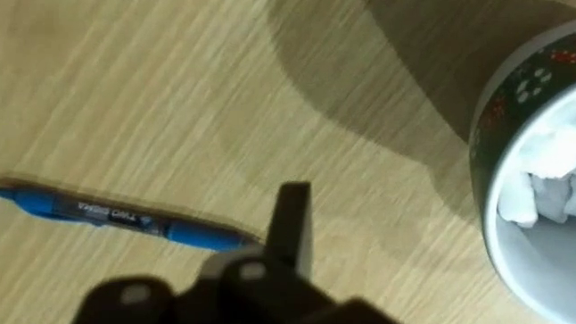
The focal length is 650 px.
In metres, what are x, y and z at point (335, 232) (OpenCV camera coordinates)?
(0.026, 0.038, 0.353)

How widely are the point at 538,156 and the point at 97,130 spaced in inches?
8.37

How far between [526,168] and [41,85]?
0.231m

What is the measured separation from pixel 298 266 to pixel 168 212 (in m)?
0.239

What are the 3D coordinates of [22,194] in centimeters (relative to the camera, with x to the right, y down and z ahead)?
(-13.4, 1.6, 35.5)

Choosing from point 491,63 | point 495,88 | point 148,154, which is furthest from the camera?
point 148,154

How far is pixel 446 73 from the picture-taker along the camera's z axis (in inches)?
11.95

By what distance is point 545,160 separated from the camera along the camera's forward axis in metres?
0.266

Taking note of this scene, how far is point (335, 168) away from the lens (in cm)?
33.4

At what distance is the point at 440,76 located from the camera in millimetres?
304

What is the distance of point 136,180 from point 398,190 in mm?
135

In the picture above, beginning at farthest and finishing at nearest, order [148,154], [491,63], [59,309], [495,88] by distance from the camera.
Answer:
[59,309] > [148,154] > [491,63] > [495,88]

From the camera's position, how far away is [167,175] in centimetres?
34.7

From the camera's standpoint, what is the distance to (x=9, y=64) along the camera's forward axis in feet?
1.070

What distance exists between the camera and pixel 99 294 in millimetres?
113

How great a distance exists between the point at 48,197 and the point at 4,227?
0.038 meters

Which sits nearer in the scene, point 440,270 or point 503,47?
point 503,47

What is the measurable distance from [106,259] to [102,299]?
10.89 inches

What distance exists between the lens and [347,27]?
0.298 m

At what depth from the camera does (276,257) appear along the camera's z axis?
12.4cm

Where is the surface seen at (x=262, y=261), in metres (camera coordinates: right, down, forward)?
(-0.004, 0.018, 0.120)

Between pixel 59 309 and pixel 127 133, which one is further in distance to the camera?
pixel 59 309

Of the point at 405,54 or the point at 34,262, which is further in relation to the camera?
the point at 34,262
